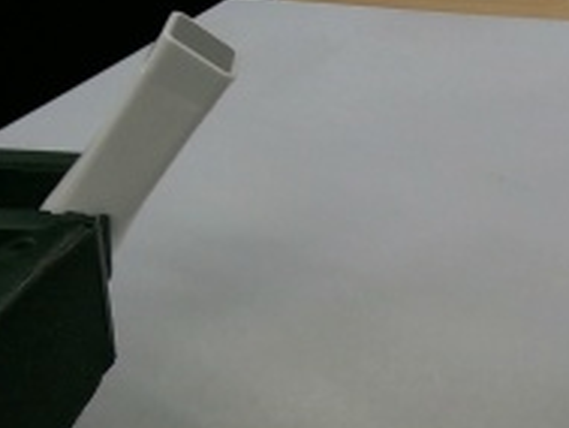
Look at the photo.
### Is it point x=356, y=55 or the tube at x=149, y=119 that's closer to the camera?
That's the tube at x=149, y=119.

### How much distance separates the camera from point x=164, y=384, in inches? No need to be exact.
About 10 in from the camera.

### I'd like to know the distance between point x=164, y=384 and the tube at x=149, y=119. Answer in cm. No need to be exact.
Straight line: 13 cm.

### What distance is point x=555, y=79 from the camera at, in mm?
About 363 mm.

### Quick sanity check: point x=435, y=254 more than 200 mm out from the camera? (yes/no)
Yes

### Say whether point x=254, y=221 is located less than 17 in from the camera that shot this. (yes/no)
Yes

